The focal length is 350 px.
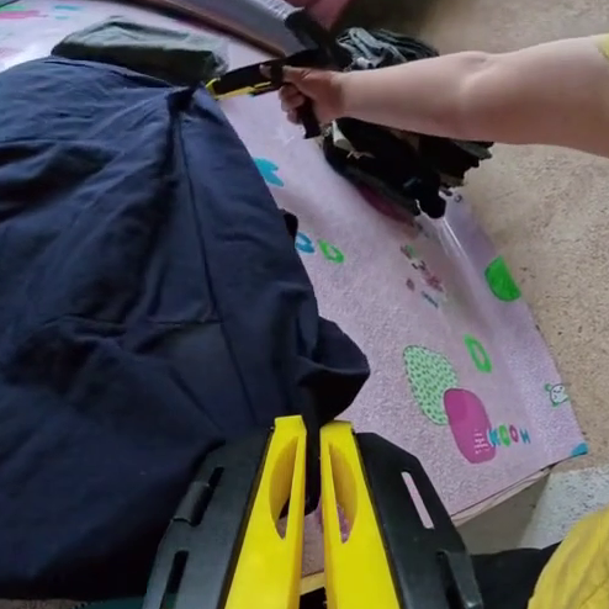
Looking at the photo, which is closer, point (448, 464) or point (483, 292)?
point (448, 464)

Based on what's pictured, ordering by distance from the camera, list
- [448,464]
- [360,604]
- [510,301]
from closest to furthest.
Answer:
[360,604], [448,464], [510,301]

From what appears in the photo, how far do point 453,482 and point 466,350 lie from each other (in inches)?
12.01

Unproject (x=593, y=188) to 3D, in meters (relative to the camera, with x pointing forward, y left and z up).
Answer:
(0.668, -0.669, 0.346)

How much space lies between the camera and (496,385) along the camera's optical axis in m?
0.608

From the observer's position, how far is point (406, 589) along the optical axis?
2.04 inches

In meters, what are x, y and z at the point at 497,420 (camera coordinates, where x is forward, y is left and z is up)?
(0.530, -0.345, -0.187)

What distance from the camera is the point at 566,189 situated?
726 mm

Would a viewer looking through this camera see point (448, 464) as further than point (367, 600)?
Yes

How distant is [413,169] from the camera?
28.63 inches

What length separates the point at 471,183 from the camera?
955 millimetres

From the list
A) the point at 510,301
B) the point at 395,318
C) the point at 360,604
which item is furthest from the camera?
the point at 510,301

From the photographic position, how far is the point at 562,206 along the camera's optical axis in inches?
28.61

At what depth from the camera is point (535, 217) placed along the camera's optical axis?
0.782 m

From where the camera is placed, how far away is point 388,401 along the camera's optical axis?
37.3 cm

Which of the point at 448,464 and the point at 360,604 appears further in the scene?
the point at 448,464

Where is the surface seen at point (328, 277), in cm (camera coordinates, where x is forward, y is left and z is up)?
(45.4, -3.0, 3.5)

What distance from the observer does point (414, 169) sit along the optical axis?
2.385ft

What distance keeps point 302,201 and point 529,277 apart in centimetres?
59.9

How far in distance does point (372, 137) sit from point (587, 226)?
20.82 inches

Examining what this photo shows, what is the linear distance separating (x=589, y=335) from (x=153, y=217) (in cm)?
83.3

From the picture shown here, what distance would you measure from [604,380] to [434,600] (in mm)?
814

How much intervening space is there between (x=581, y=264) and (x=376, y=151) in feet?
1.712
